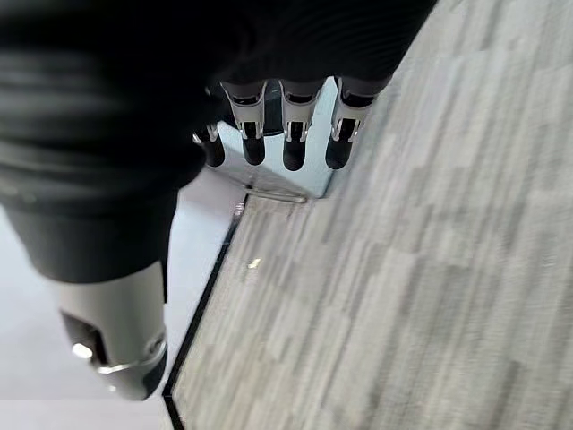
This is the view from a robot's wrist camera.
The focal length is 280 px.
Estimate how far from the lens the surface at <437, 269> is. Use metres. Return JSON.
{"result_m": 0.613}
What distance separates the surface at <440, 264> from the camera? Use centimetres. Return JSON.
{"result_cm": 61.0}
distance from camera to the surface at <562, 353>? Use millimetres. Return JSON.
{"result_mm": 439}
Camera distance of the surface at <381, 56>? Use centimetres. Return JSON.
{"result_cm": 8.7}
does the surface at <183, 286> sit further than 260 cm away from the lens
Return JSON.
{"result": false}
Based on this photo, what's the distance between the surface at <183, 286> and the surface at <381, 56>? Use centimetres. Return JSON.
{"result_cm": 132.6}
